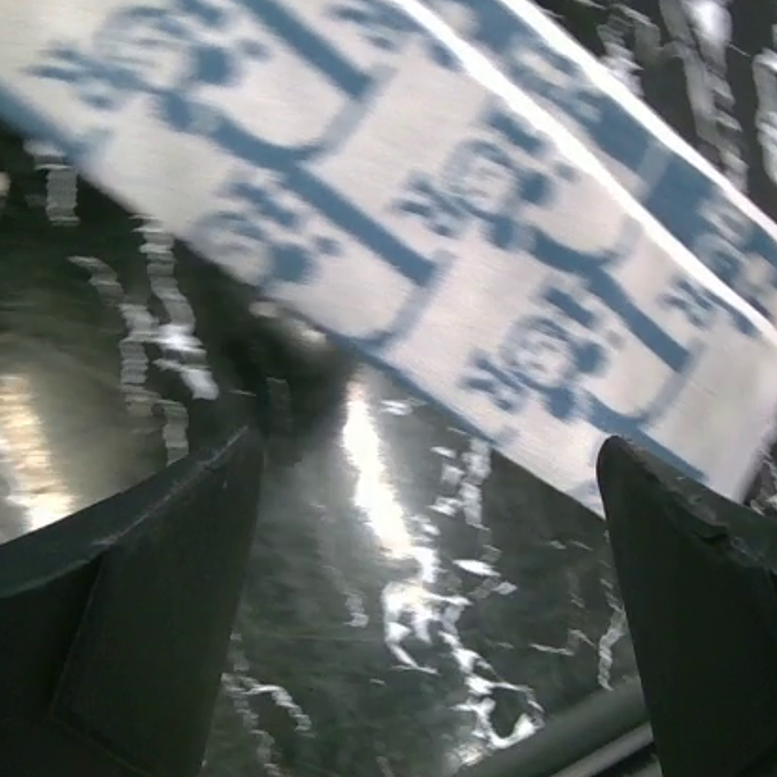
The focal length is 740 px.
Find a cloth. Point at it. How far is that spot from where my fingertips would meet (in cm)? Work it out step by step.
Where the fingertips would meet: at (430, 459), depth: about 14.9 cm
Cloth: at (231, 65), depth: about 23.7 cm
Ahead = object depth - fingertip depth = 23.7 - 14.9 = 8.8 cm
Right of the fingertips: about -6.6 cm
Down from the fingertips: about -11.6 cm
Total distance = sqrt(ahead^2 + right^2 + down^2) = sqrt(8.8^2 + (-6.6)^2 + (-11.6)^2) = 16.0 cm
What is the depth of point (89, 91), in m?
0.226
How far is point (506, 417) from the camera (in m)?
0.268
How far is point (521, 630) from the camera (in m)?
0.293
